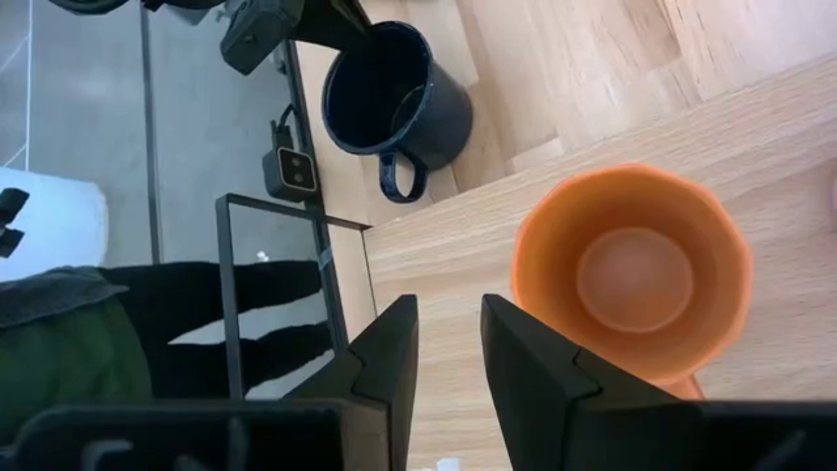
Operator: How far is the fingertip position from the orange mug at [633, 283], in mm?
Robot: 174 millimeters
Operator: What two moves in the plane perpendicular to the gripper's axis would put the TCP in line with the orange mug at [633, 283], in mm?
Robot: 113 millimeters to the right, 53 millimeters down
